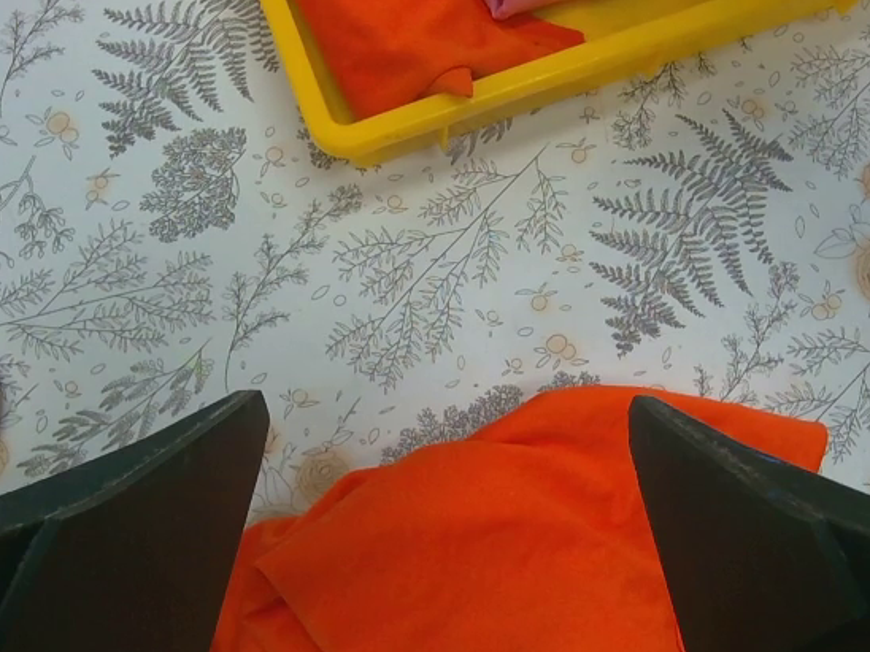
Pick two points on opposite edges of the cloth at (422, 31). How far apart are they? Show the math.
Actual size ≈ 15.0 cm
Edges: (313, 31), (578, 31)
Size in pixels = 578 − 313 = 265 px
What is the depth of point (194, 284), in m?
0.334
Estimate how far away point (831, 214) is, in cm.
35.2
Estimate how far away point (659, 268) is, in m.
0.344
